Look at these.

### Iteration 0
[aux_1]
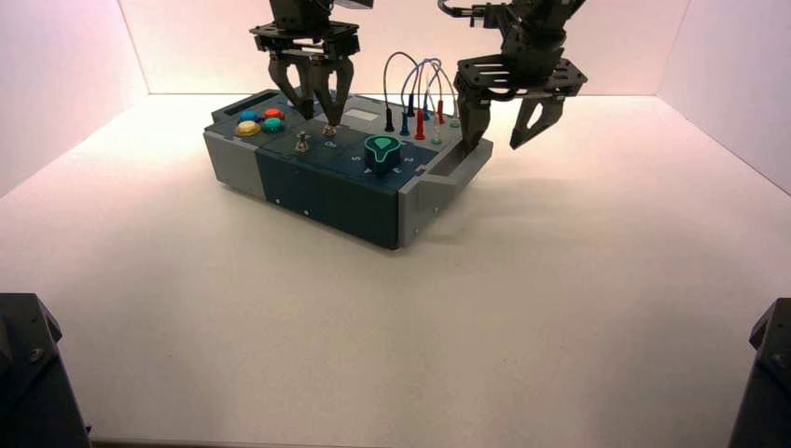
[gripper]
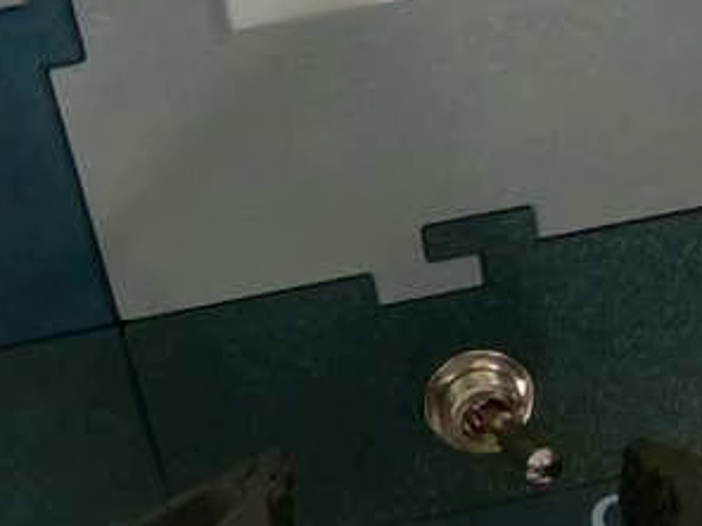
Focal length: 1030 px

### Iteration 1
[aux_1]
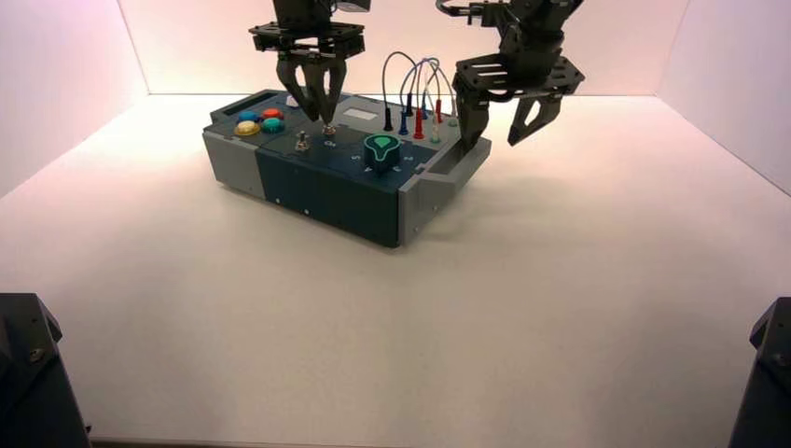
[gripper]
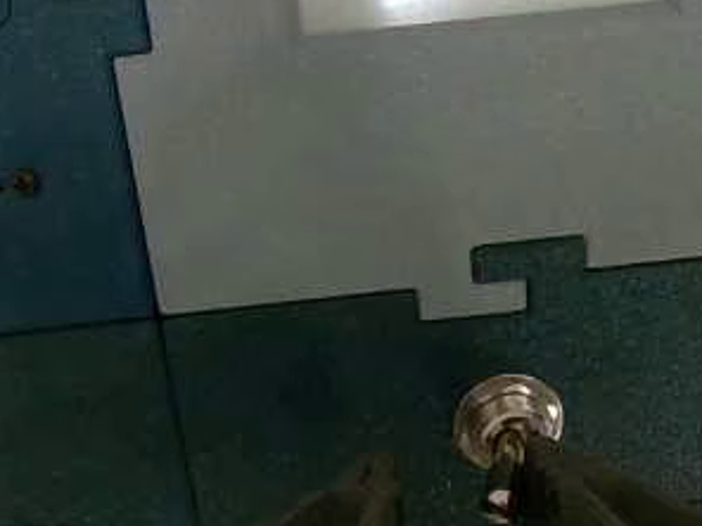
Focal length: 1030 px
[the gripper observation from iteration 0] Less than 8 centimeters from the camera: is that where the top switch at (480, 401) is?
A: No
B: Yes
A
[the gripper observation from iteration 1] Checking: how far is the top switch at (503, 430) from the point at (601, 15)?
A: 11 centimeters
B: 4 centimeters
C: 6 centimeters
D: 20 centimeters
C
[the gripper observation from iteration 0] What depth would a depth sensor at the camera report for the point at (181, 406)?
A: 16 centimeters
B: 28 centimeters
A
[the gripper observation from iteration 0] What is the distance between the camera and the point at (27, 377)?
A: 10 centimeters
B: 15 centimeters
B
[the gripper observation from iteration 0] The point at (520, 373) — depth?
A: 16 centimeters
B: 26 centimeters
A
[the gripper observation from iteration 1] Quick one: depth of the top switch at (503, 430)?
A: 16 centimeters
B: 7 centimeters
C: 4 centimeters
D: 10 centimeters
A
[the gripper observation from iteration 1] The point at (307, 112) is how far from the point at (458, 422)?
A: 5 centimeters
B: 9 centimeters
A
